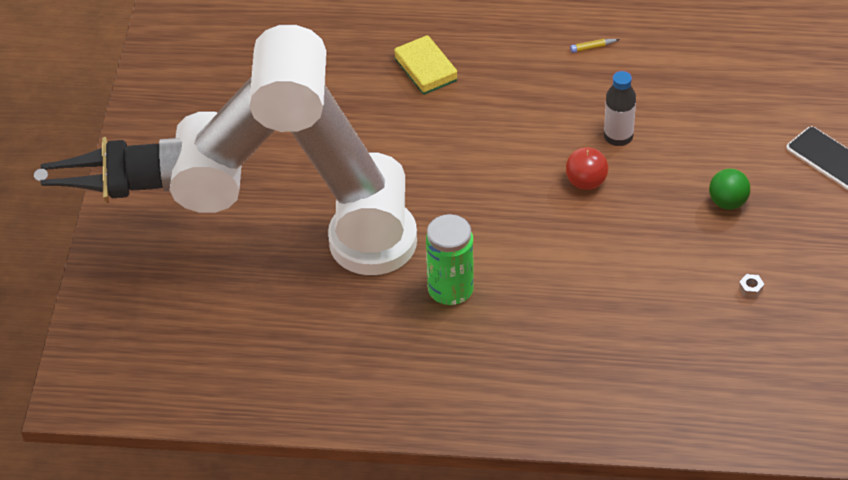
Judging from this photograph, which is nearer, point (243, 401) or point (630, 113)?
point (243, 401)

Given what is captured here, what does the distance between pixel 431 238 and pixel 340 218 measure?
0.153m

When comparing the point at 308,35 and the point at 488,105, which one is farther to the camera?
the point at 488,105

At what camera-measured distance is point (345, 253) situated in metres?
3.282

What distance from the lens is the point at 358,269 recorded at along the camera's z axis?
3287mm

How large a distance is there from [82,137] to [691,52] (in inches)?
60.38

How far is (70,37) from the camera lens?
4744mm

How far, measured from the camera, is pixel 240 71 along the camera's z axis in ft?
11.832

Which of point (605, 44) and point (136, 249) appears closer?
point (136, 249)

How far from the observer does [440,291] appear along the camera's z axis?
3.226 m

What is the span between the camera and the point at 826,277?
10.723ft

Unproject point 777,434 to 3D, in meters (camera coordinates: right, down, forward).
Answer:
(0.525, 0.289, 3.075)

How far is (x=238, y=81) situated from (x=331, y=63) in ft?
0.543

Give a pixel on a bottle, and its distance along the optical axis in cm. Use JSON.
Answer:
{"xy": [620, 110], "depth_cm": 340.1}

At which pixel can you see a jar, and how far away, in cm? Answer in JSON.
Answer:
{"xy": [449, 259], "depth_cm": 316.2}

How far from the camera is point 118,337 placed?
127.11 inches

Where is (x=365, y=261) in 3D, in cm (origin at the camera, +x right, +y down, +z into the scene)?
(-9.3, 3.4, 327.2)

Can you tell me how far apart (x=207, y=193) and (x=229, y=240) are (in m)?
0.170

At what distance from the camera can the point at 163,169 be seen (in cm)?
318.9
